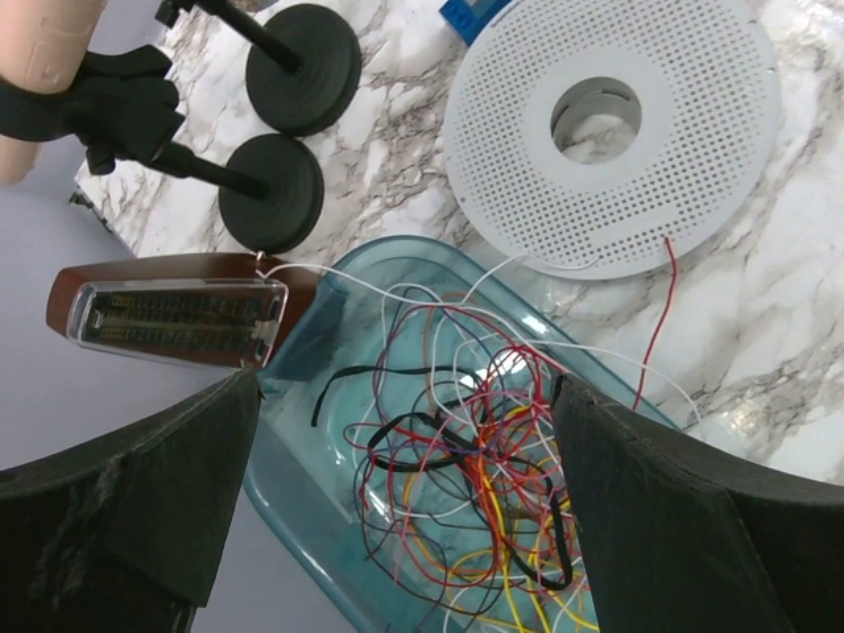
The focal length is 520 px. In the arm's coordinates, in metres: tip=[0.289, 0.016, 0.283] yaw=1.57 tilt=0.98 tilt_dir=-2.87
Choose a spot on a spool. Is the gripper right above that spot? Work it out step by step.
Spool: at (681, 78)
Going straight down, the gripper lands at: (532, 365)
Error right in the picture ≈ 0.092 m
Error up in the picture ≈ 0.169 m
Picture right, in the arm's axes = (cos(yaw), sin(yaw)) = (cos(1.57), sin(1.57)) = (0.001, 1.000)
Picture up, in the arm's axes = (-sin(yaw), cos(yaw)) = (-1.000, 0.001)
Move = error right * picture right + error up * picture up = 0.092 * (0.001, 1.000) + 0.169 * (-1.000, 0.001) = (-0.169, 0.092) m
Target = tip + move = (0.289, 0.016) + (-0.169, 0.092) = (0.120, 0.108) m
Length of the move = sqrt((-0.169)^2 + 0.092^2) = 0.192 m
Lined up (within 0.02 m)? 0.192 >= 0.02, so no
